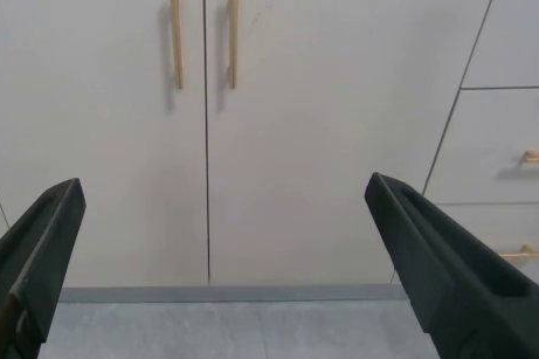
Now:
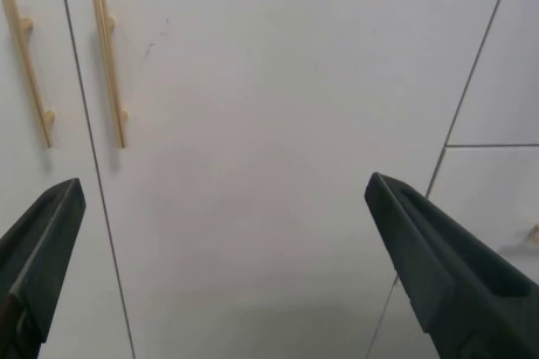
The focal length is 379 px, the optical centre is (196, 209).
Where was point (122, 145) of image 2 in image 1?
[232, 86]
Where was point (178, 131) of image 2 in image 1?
[270, 77]
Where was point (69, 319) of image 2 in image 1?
[164, 238]
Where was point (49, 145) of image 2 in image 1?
[180, 87]
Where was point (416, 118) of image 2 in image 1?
[435, 66]
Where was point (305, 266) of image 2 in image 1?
[351, 186]
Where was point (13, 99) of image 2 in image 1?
[160, 54]
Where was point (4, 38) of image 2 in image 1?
[163, 9]
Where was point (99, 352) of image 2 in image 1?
[182, 270]
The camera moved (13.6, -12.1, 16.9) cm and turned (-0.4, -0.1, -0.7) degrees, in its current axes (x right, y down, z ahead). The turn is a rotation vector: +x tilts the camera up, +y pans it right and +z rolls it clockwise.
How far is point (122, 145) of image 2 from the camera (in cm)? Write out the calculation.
Same point in image 1: (232, 86)
Lens distortion: small
Without the rotation = (232, 86) rotated by (0.4, 0.1, 0.7) degrees = (234, 84)
Shift in x = 234 − 122 = 112 px
Pixels from centre = 234 − 196 = 38 px
Depth = (focal length × move right − pixels from centre × move ahead) / shift = (379 × 13.6 − 38 × 16.9) / 112 = (5154.4 − 642.2) / 112 = 4512.2 / 112 = 40.3 cm
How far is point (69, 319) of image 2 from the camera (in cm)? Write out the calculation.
Same point in image 1: (164, 238)
Lens distortion: small
Without the rotation = (164, 238) rotated by (0.4, 0.1, 0.7) degrees = (164, 235)
Shift in x = 164 − 69 = 95 px
Pixels from centre = 164 − 196 = -32 px
Depth = (focal length × move right − pixels from centre × move ahead) / shift = (379 × 13.6 − (-32) × 16.9) / 95 = (5154.4 − (-540.8)) / 95 = 5695.2 / 95 = 59.9 cm
